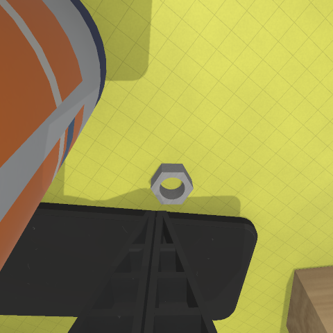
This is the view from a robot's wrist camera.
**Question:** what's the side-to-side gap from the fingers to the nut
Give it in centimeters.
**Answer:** Right: 0.7 cm

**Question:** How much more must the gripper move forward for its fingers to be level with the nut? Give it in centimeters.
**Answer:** 2.1 cm

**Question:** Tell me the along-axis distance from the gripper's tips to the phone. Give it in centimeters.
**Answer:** 1.3 cm

